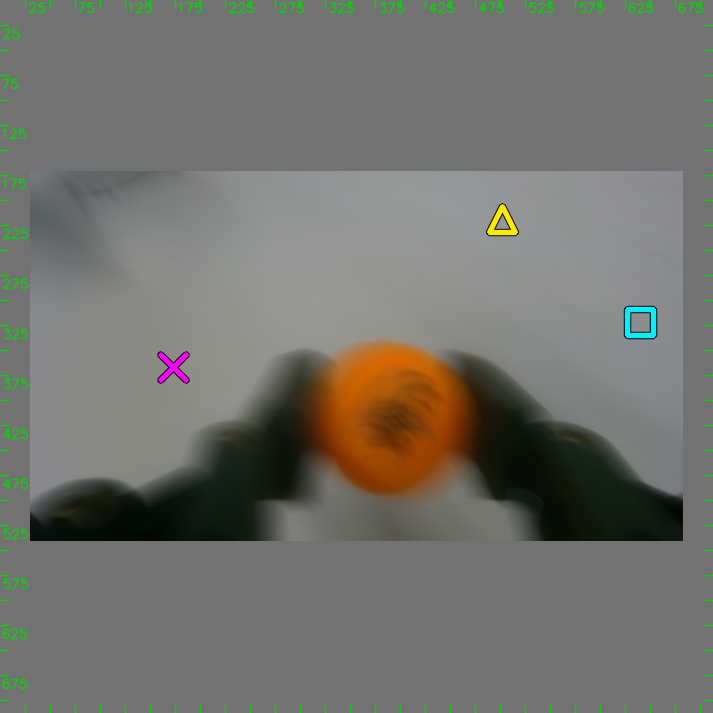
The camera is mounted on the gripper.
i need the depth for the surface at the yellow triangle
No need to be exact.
244 mm.
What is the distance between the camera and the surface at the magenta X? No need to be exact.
188 mm.
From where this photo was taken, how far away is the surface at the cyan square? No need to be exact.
186 mm.
